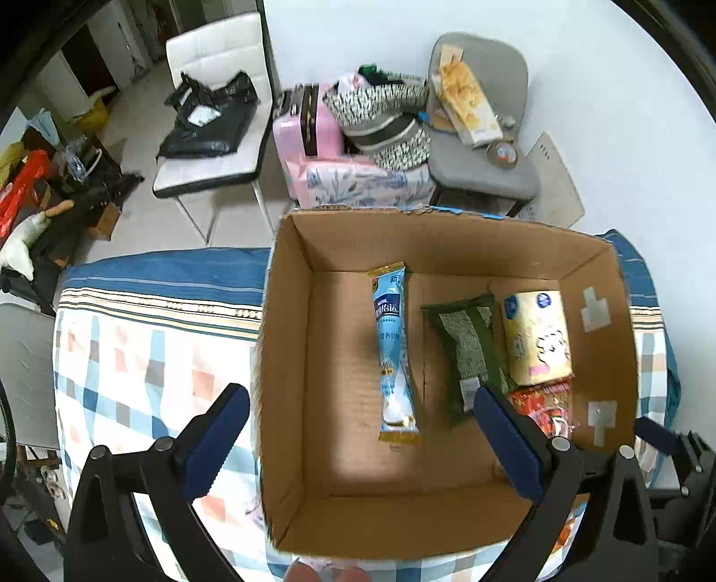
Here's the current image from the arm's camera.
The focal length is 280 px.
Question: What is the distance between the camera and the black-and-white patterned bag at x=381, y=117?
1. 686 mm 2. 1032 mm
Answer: 1

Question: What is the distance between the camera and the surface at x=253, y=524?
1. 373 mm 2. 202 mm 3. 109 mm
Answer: 2

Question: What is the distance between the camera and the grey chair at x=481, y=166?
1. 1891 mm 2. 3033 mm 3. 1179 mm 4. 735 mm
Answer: 4

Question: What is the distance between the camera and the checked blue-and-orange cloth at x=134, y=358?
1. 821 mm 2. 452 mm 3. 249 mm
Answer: 3

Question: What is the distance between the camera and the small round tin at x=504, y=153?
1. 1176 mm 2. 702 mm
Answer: 2

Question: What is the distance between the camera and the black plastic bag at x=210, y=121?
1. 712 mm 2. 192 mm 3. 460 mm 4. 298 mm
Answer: 1

